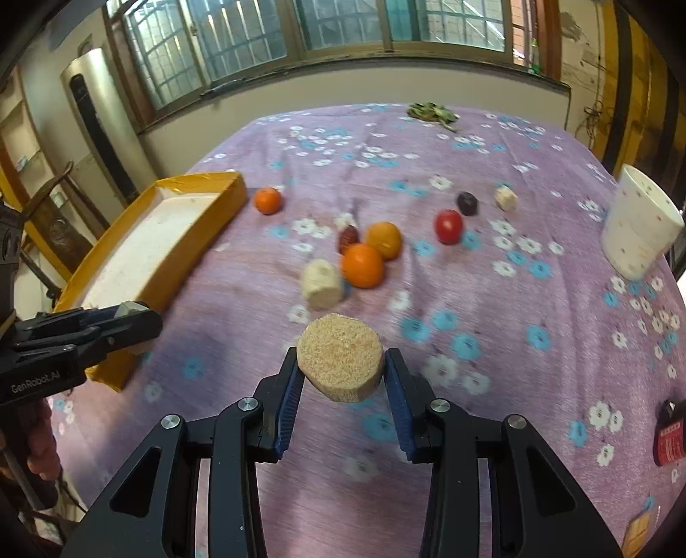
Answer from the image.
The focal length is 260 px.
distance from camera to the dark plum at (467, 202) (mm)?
241 mm
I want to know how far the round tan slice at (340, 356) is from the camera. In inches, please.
4.0 in
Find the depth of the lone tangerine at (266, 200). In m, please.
0.292 m
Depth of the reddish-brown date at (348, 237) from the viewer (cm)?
23.5 cm
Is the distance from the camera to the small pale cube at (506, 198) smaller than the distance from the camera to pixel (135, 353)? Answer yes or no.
no
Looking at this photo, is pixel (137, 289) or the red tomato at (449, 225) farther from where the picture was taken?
pixel (137, 289)
